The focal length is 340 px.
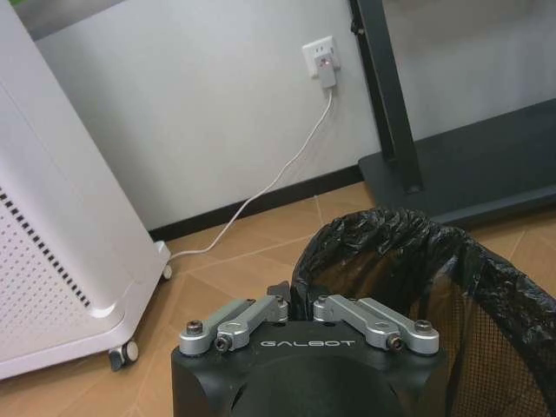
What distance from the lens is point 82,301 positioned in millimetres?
633

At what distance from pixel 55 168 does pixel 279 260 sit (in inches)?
20.31

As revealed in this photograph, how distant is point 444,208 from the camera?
2.186 feet

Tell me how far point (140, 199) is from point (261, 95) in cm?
52.0

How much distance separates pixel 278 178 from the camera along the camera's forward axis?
1081mm

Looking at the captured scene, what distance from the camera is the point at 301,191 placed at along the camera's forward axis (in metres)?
1.095

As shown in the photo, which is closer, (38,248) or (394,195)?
(38,248)

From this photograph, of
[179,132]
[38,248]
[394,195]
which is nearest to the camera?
[38,248]

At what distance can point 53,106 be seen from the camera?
67.5 cm

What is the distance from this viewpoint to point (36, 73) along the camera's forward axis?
660 millimetres

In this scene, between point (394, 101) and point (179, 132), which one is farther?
point (179, 132)

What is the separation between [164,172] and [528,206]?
94.2 centimetres

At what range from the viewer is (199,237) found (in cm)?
112.3

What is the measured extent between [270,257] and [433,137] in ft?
1.883

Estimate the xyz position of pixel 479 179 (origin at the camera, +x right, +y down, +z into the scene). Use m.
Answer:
(0.419, -0.074, 0.709)

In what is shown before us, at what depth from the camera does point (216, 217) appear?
113.7 cm

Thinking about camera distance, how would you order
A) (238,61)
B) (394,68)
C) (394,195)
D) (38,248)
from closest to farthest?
1. (38,248)
2. (394,68)
3. (394,195)
4. (238,61)

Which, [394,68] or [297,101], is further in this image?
[297,101]

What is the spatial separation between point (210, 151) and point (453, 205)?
690mm

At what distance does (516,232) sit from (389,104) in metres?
0.354

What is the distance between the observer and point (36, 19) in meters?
0.878

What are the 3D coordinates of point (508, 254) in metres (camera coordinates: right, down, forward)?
(0.420, 0.072, 0.622)

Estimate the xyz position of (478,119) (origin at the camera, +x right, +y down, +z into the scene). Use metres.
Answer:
(0.580, -0.278, 0.988)
